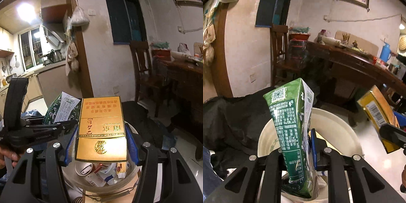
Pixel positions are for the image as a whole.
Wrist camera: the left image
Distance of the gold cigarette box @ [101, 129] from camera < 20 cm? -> yes
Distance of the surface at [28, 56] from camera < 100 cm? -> no
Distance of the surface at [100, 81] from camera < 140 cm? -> yes
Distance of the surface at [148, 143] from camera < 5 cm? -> no
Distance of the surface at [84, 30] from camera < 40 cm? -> no
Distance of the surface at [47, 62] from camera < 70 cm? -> no
